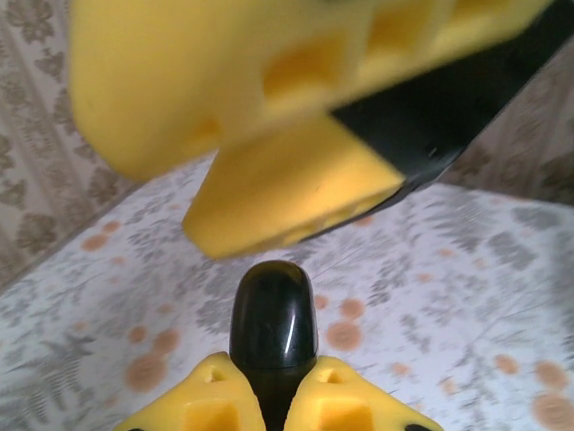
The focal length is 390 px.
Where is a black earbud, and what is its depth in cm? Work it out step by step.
Position in the image: (272, 317)
Edge pixels: (230, 356), (316, 356)
Size in pixels = 316 - 230 = 86 px
Physical size: about 1.9 cm
Distance from the camera = focal length * physical size / size in pixels = 390 * 1.9 / 86 = 8.6 cm
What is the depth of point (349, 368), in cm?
8.3
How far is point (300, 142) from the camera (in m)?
0.115
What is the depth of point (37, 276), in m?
0.556
